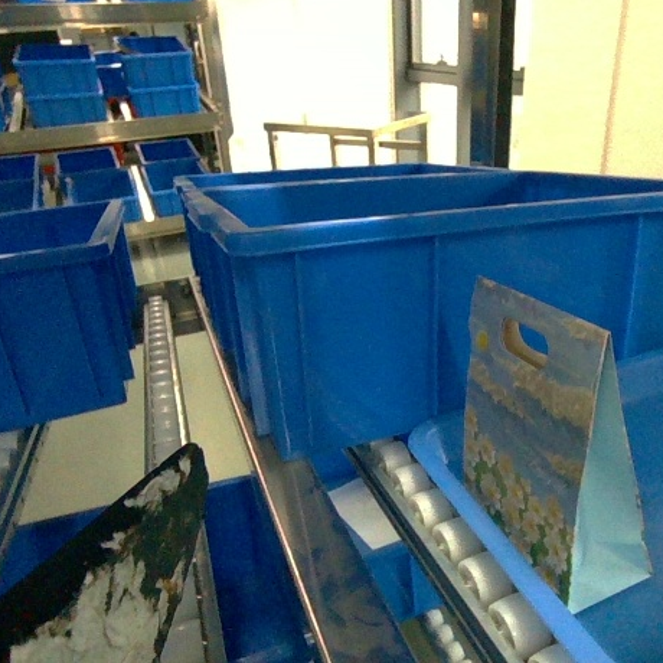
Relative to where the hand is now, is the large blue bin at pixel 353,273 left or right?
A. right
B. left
B. left
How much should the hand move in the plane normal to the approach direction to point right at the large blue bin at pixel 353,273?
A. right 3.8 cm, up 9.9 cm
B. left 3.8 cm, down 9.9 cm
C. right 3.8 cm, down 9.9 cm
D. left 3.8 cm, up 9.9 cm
B. left 3.8 cm, down 9.9 cm
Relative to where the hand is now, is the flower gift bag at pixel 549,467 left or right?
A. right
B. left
A. right
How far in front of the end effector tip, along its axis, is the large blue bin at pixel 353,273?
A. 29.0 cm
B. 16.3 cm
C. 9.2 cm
A. 29.0 cm
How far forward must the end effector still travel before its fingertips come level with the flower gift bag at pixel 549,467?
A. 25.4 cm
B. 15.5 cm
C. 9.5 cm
B. 15.5 cm
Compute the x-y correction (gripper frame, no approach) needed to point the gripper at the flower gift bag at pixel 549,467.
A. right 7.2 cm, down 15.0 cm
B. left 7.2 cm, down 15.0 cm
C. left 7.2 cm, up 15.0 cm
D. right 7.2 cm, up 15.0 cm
A. right 7.2 cm, down 15.0 cm
